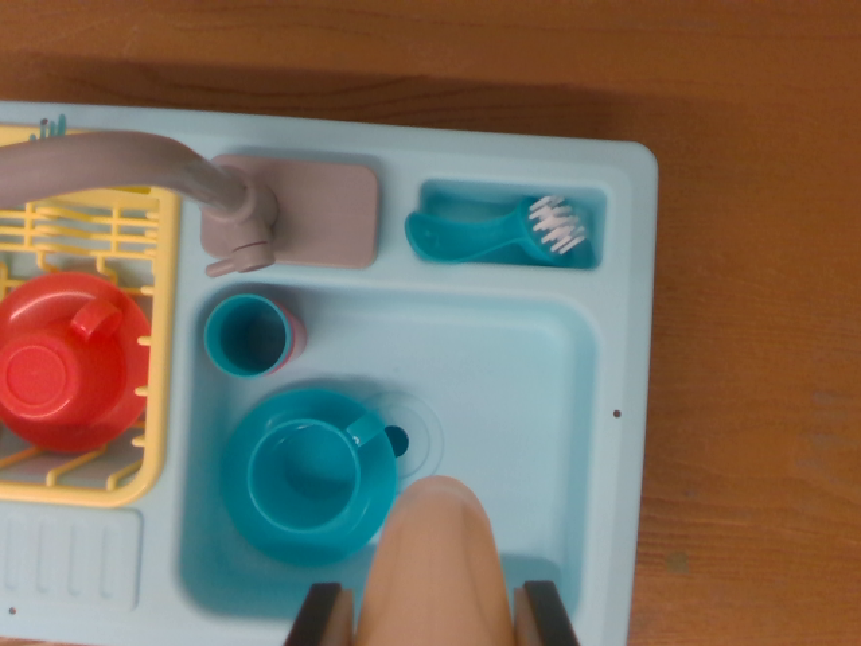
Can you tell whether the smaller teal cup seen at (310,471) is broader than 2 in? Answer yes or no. yes
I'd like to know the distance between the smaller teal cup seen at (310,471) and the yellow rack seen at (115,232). Just about 7 in.
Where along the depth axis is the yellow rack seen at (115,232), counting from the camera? Depth: 18 in.
